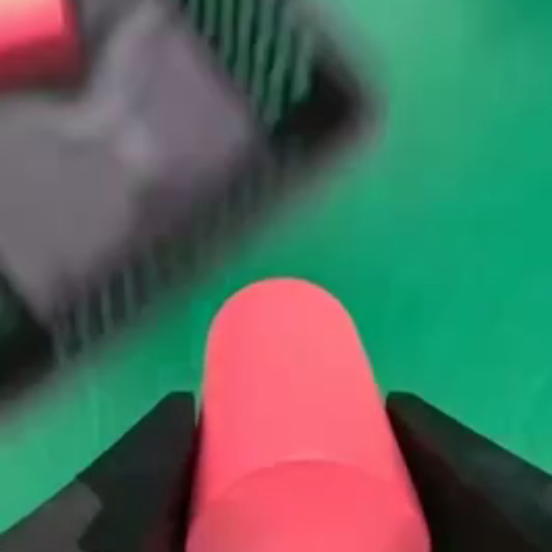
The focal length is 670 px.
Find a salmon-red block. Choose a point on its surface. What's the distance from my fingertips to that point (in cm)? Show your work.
Where the fingertips would meet: pixel (291, 433), depth ~ 11.0 cm
Salmon-red block: pixel (310, 544), depth ~ 7.9 cm
Forward = object depth - fingertip depth = 7.9 - 11.0 = -3.1 cm
Right of the fingertips ~ -0.1 cm
Down from the fingertips ~ 0.8 cm
Total distance = sqrt(forward**2 + right**2 + down**2) = sqrt((-3.1)**2 + (-0.1)**2 + 0.8**2) = 3.2 cm
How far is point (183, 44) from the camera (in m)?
0.199
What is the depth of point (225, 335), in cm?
11.2
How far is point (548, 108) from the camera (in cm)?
21.4
